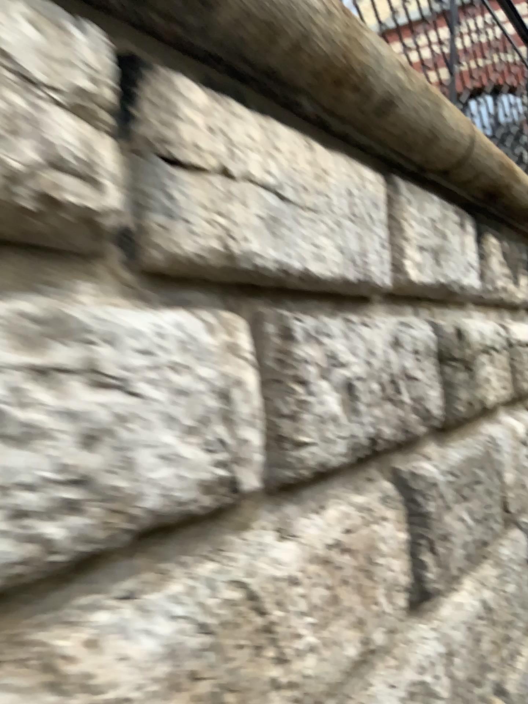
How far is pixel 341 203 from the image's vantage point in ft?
4.60

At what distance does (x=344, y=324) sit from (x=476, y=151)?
39.4 inches

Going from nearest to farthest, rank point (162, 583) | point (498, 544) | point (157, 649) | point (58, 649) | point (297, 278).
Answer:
point (58, 649) → point (157, 649) → point (162, 583) → point (297, 278) → point (498, 544)

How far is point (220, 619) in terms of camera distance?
0.93 metres

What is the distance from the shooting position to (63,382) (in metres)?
0.76

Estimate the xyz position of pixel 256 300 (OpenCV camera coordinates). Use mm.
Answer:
(-15, -94, 1253)

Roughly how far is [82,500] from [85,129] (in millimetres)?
496

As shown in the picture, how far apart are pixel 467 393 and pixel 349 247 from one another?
950 millimetres

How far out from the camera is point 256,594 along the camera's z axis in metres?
1.02

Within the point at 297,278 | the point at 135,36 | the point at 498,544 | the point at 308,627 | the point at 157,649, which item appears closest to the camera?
the point at 157,649

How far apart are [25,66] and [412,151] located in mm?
1323

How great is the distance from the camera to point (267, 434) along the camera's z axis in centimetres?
114

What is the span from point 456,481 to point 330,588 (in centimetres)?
93

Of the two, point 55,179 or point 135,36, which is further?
point 135,36

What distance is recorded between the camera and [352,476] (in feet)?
4.84

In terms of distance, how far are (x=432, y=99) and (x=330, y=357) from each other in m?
0.83

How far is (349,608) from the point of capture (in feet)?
4.09

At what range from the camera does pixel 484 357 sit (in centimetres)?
220

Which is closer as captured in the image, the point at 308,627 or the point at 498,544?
the point at 308,627

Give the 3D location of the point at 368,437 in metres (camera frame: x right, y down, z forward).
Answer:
(0.26, 0.23, 1.46)

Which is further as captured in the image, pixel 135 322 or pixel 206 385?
pixel 206 385

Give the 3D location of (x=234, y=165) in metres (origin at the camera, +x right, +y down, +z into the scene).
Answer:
(-0.05, -0.32, 1.07)

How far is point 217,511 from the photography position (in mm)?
1098
